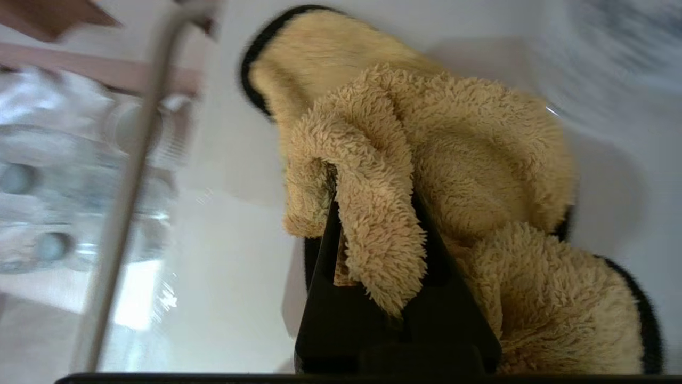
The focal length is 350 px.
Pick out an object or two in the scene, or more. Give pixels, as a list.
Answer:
- towel (468,154)

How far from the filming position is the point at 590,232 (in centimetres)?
13.4

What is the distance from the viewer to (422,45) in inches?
6.17
